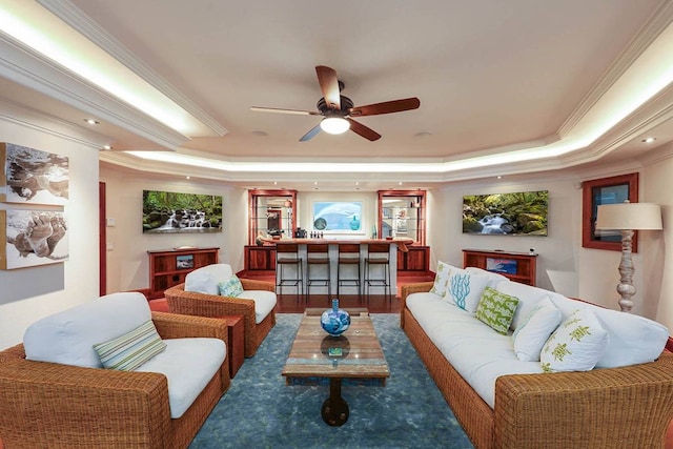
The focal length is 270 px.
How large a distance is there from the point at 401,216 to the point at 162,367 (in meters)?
6.56

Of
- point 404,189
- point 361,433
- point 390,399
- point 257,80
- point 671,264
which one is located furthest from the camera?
point 404,189

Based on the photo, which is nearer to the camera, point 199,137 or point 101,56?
point 101,56

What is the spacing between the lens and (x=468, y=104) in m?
2.98

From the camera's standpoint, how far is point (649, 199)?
3.36 metres

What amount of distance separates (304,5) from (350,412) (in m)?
2.76

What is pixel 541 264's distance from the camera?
489 cm

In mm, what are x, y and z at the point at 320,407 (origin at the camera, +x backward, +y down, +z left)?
(-2027, 1374, 122)

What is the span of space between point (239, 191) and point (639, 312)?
23.7ft

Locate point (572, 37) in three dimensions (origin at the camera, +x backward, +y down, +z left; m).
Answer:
(-1.91, -1.32, -1.67)

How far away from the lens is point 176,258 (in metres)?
5.40

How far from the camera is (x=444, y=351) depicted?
215cm

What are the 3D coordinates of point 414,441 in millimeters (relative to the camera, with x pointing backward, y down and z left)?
(-1727, 1386, -501)

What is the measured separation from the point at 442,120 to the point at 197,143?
3831 mm

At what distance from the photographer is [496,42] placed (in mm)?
1977

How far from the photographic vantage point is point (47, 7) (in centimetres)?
158

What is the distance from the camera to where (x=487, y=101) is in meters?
2.90

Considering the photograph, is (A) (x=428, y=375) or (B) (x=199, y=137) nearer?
(A) (x=428, y=375)

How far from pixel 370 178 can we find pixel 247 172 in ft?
8.17

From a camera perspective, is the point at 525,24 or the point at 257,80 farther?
the point at 257,80

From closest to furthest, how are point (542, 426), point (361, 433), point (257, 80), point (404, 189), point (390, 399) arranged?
1. point (542, 426)
2. point (361, 433)
3. point (390, 399)
4. point (257, 80)
5. point (404, 189)

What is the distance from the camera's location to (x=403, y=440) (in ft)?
5.69

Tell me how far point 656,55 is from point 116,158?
6003 millimetres
